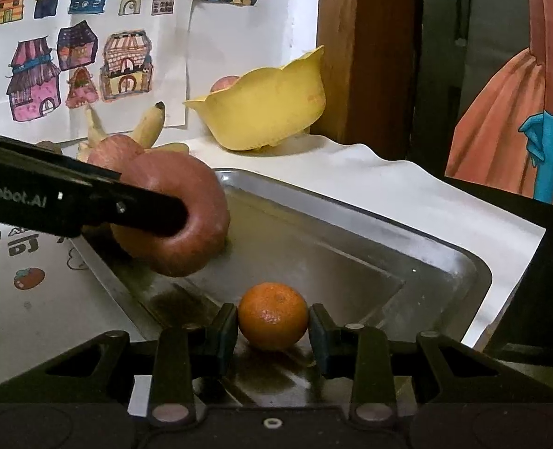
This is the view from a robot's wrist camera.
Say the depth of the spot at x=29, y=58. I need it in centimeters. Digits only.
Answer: 33.4
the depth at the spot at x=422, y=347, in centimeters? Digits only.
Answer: 7.9
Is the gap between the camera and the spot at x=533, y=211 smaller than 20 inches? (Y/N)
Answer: N
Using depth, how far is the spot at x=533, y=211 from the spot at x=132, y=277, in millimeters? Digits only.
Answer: 885
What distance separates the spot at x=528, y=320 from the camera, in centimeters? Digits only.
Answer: 83.0
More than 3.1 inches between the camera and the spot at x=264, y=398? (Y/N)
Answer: Y
